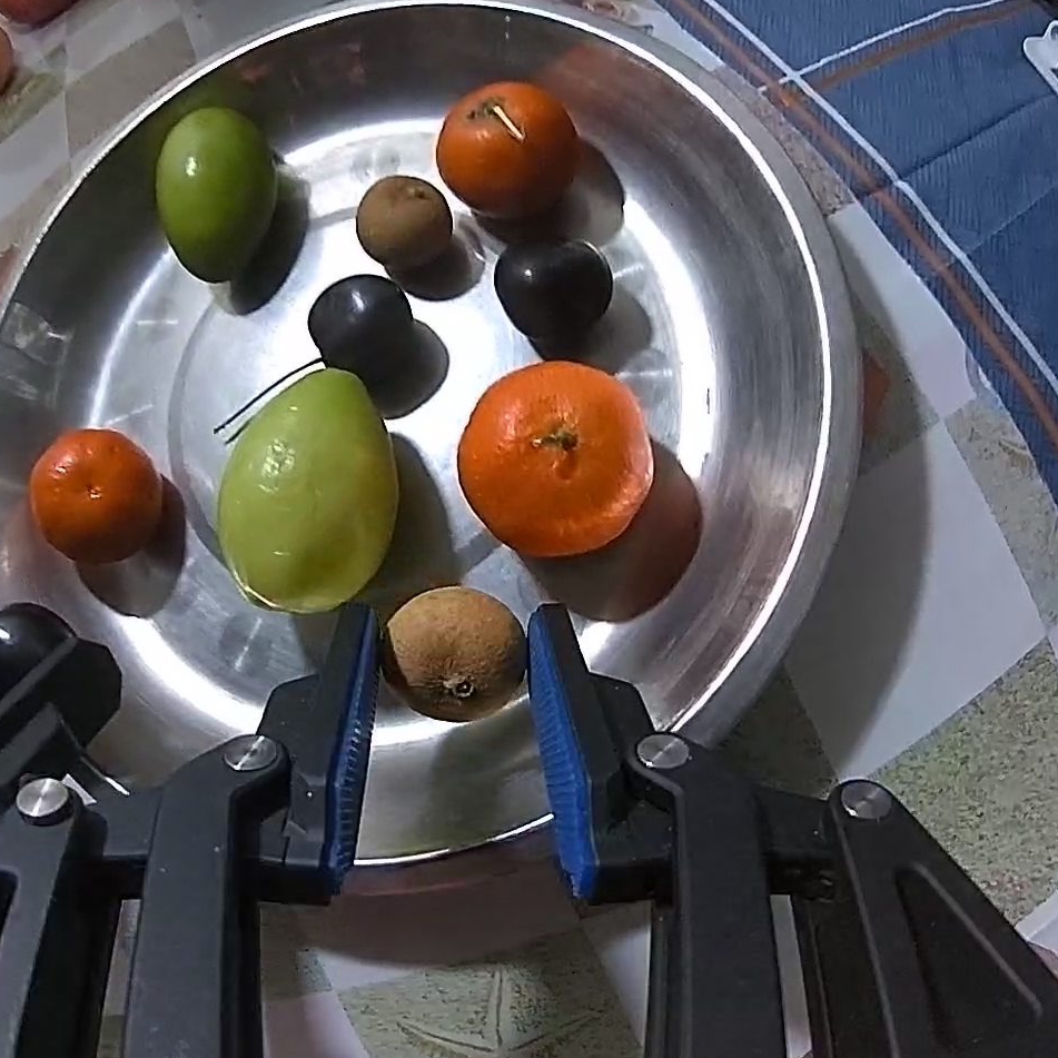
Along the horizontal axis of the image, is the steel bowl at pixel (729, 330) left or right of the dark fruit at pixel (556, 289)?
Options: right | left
right
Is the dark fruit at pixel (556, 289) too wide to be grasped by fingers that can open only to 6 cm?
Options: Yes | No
No
